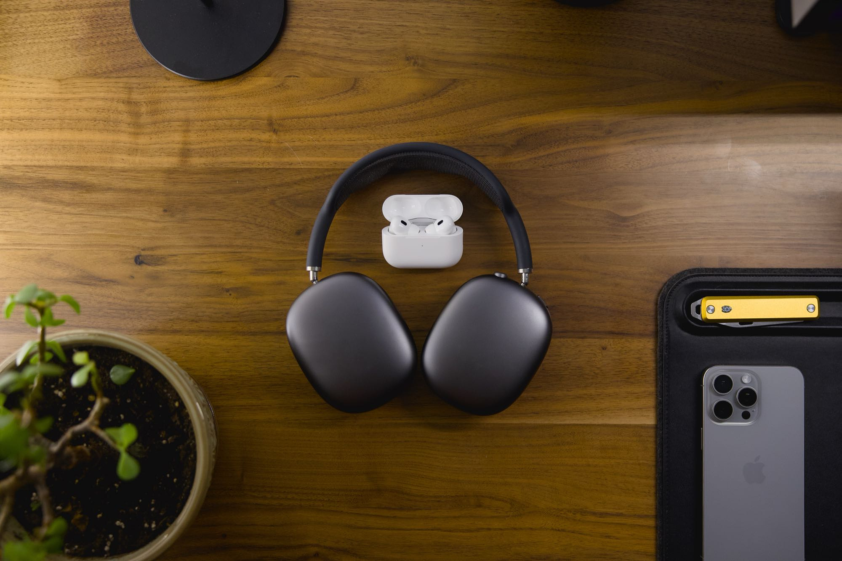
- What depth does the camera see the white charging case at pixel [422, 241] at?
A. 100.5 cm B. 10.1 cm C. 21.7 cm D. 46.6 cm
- D
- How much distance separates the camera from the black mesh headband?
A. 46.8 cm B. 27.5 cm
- A
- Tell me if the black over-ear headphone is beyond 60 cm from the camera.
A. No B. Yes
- A
